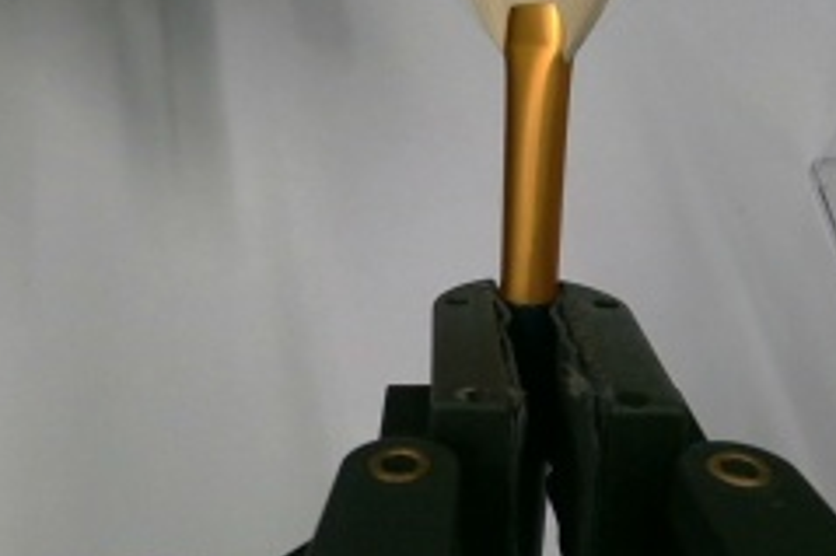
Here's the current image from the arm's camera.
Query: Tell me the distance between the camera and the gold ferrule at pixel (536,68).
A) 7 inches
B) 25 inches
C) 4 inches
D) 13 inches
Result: C
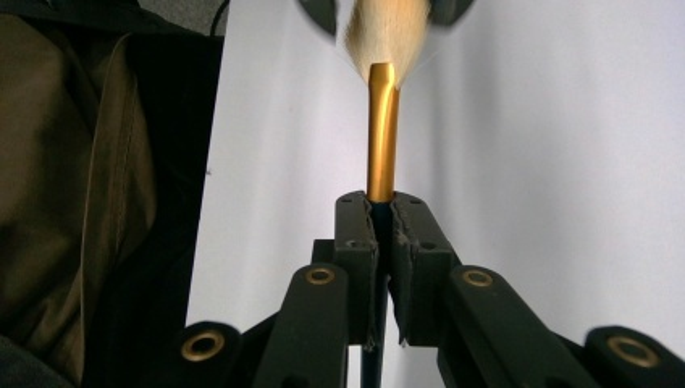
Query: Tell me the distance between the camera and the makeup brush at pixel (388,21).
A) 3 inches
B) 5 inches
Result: A
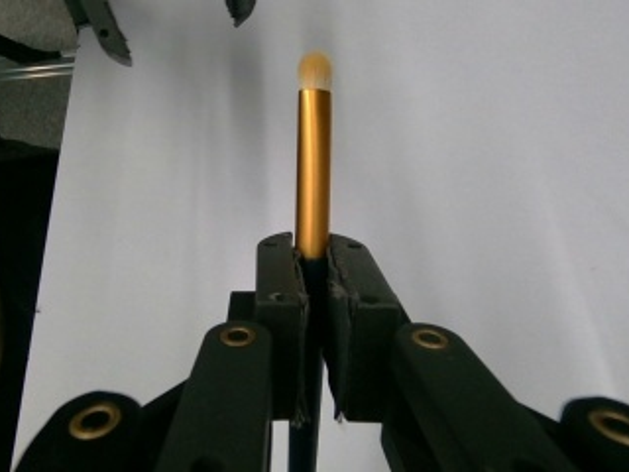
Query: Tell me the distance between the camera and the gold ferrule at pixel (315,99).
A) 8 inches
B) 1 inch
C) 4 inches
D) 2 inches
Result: C
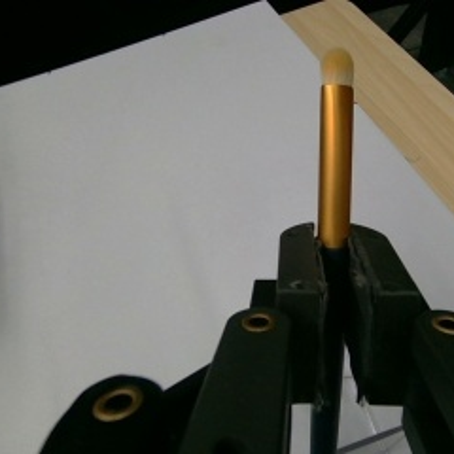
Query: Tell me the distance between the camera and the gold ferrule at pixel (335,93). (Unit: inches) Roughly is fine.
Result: 4 inches
